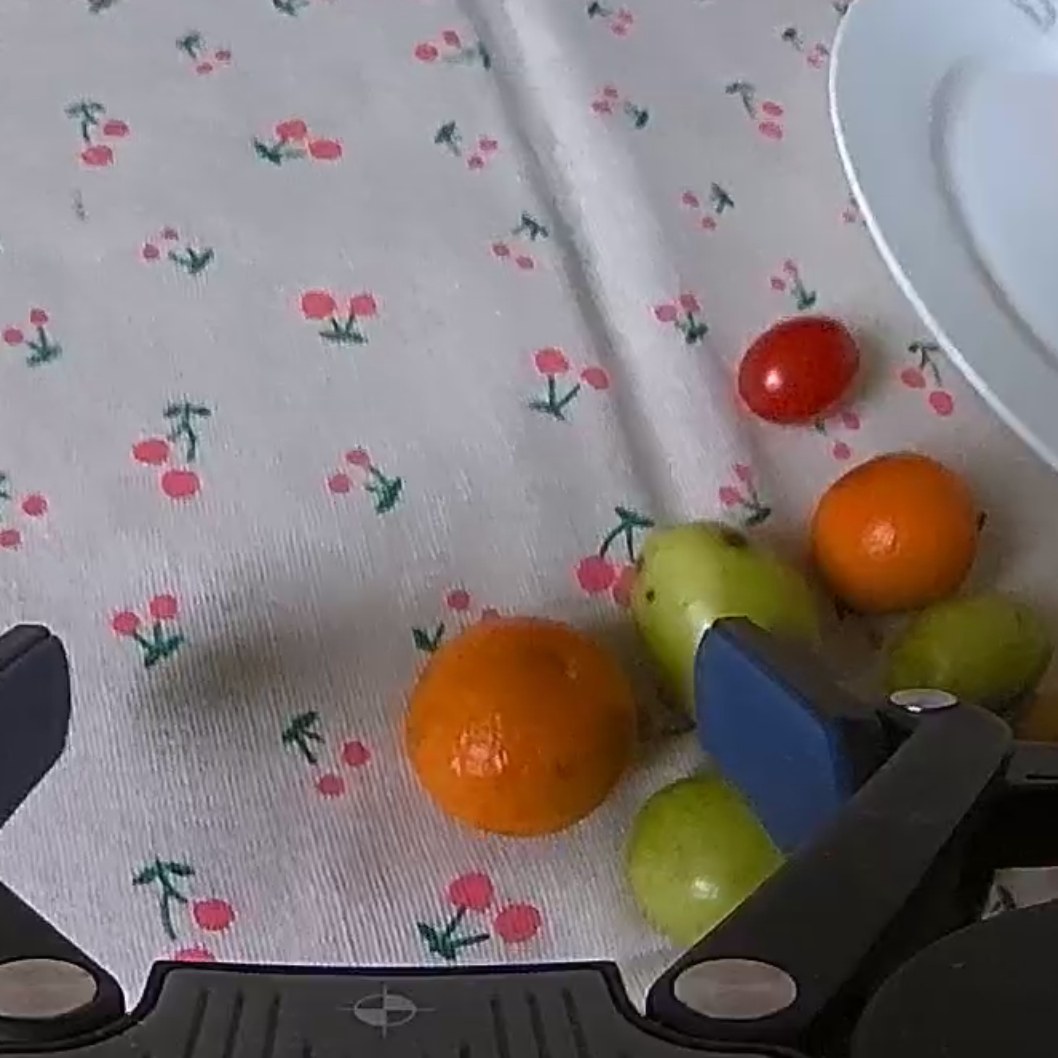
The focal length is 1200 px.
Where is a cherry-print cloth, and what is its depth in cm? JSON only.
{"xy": [230, 226], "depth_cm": 22.9}
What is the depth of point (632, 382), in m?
0.22
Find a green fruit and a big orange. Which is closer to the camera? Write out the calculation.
Green fruit: pixel (702, 572), depth ~ 17.5 cm
Big orange: pixel (525, 716), depth ~ 15.3 cm
Depths: 15.3 < 17.5
Answer: big orange
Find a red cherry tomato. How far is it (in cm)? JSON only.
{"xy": [799, 363], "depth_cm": 21.0}
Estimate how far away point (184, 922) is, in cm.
15.2
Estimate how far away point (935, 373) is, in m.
0.23
